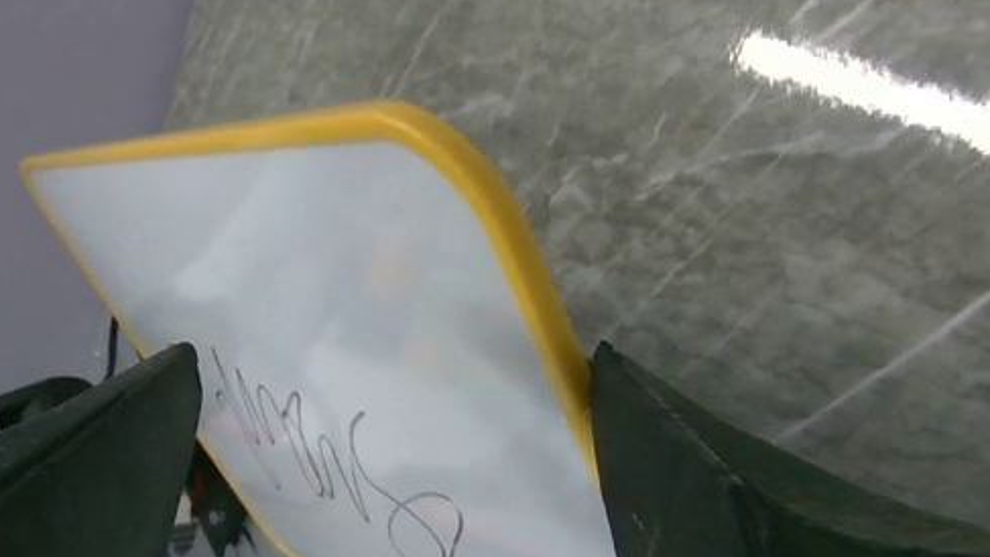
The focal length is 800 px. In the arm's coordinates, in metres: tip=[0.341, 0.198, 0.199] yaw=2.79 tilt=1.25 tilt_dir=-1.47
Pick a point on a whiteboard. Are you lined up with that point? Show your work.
Whiteboard: pixel (344, 259)
Spot straight below the gripper: (493, 365)
Gap right in the picture ≈ -0.036 m
Gap up in the picture ≈ 0.025 m
Picture right, in the arm's axes = (cos(yaw), sin(yaw)) = (cos(2.79), sin(2.79)) = (-0.939, 0.344)
Picture up, in the arm's axes = (-sin(yaw), cos(yaw)) = (-0.344, -0.939)
Move = gap right × picture right + gap up × picture up = -0.036 × (-0.939, 0.344) + 0.025 × (-0.344, -0.939) = (0.025, -0.036) m
Goal = tip + move = (0.341, 0.198) + (0.025, -0.036) = (0.366, 0.162) m
Distance to move = √(0.025² + (-0.036)²) = 0.044 m
Lined up (within 0.02 m)? 0.044 ≥ 0.02, so no
